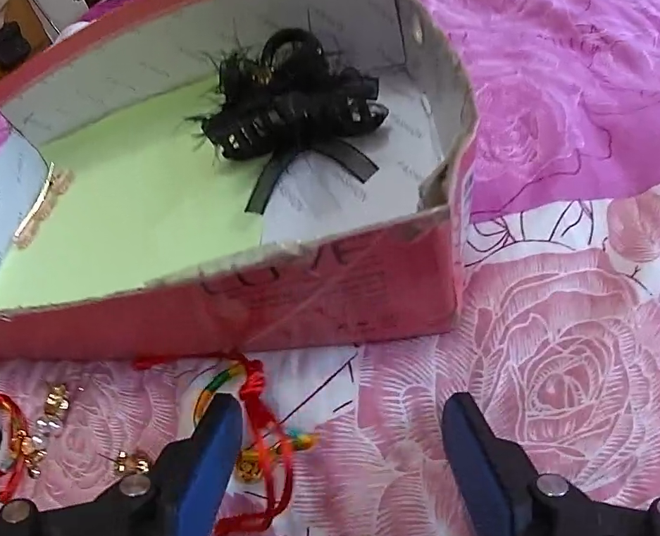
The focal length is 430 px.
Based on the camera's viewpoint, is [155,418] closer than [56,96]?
Yes

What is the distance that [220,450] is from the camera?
0.304 feet

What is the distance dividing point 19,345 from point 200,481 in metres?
0.13

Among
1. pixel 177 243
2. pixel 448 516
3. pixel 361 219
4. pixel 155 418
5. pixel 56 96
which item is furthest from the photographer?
pixel 56 96

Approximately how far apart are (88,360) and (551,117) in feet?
0.73

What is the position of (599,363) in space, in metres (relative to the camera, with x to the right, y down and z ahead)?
(0.077, 0.026, 0.104)

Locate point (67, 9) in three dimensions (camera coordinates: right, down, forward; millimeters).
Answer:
(-1419, -1426, 1716)

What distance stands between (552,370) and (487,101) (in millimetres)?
130

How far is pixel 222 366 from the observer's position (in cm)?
13.9

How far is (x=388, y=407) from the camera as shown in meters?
0.12

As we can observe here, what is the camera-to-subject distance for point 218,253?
0.557ft

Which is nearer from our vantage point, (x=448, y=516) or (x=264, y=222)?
(x=448, y=516)

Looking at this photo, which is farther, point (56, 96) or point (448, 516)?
point (56, 96)

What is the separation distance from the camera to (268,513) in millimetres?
105

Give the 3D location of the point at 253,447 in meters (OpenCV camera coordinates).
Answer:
(-0.023, 0.053, 0.118)

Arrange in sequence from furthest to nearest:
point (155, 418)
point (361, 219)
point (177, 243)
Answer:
1. point (177, 243)
2. point (361, 219)
3. point (155, 418)

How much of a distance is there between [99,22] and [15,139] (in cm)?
12.2

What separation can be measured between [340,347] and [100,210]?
169 mm

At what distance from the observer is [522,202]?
146 mm

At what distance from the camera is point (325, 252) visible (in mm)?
96

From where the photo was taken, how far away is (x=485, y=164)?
0.529ft

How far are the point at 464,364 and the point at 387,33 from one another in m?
0.17

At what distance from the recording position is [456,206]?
3.78 inches
